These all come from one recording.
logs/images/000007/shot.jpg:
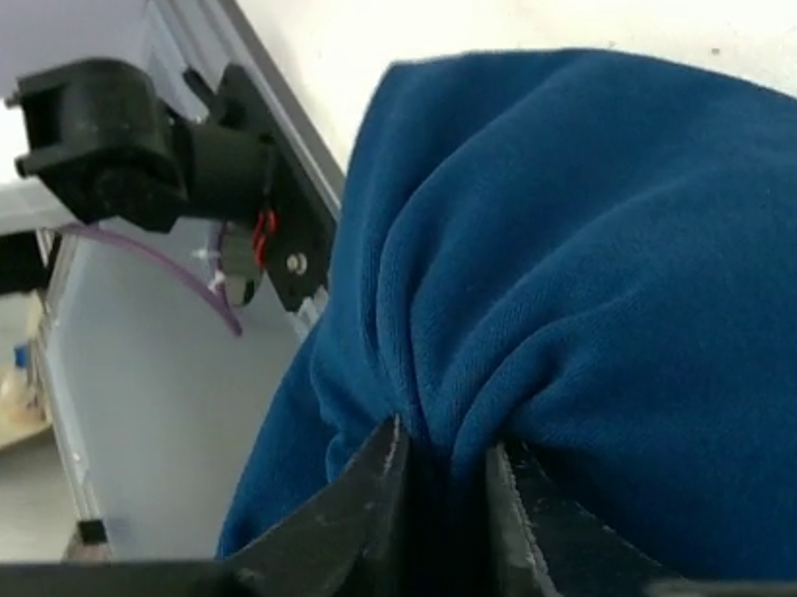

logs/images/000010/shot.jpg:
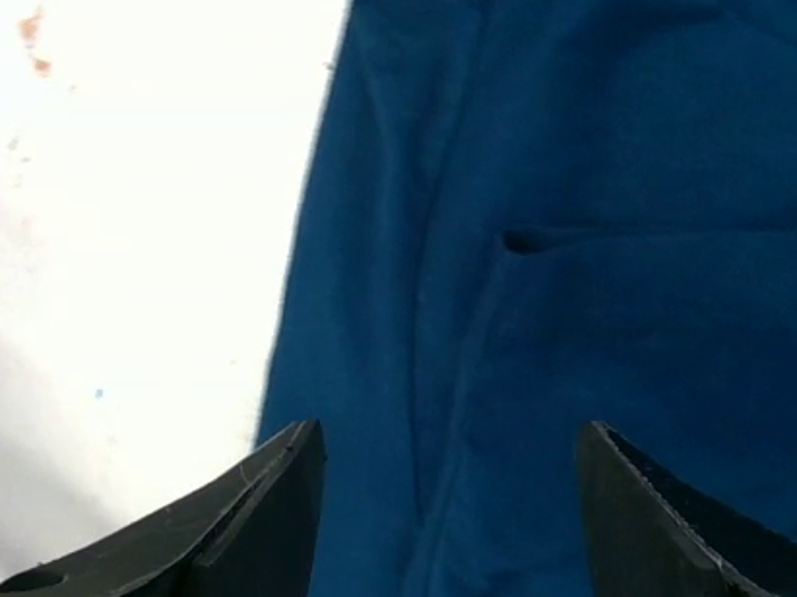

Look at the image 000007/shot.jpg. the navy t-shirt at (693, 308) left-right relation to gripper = right
